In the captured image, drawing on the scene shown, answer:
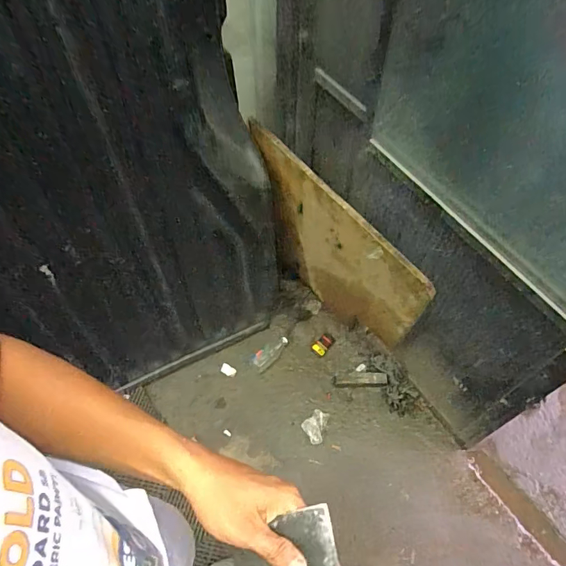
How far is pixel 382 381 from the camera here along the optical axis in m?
1.582

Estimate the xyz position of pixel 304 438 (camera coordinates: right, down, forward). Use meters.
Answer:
(0.085, 0.580, 1.501)

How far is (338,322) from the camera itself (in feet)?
5.687

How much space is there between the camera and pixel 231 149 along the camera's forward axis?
1.231 m

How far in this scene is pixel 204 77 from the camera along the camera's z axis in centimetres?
111.7

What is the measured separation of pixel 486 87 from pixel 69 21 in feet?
2.569

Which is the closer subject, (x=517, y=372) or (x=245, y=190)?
(x=517, y=372)

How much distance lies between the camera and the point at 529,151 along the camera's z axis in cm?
91.2

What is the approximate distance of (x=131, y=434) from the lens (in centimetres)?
39.5

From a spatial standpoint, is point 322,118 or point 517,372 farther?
point 322,118

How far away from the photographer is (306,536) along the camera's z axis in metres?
0.357

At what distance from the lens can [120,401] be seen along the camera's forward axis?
416 mm

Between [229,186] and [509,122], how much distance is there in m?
0.719

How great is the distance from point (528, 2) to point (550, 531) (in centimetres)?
149.0

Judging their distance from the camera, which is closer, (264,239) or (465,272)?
(465,272)

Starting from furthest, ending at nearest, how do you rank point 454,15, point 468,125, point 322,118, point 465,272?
point 322,118 → point 465,272 → point 468,125 → point 454,15

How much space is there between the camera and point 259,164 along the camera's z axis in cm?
127.4

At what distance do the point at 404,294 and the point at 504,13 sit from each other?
638 mm

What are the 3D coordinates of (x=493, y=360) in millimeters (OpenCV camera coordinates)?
(595, 224, 1130)

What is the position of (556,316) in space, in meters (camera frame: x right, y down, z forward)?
(0.620, 0.081, 0.910)

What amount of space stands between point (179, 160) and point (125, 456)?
91.8 centimetres

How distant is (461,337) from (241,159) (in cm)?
81.1

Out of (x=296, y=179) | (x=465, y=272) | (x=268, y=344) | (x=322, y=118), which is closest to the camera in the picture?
(x=465, y=272)
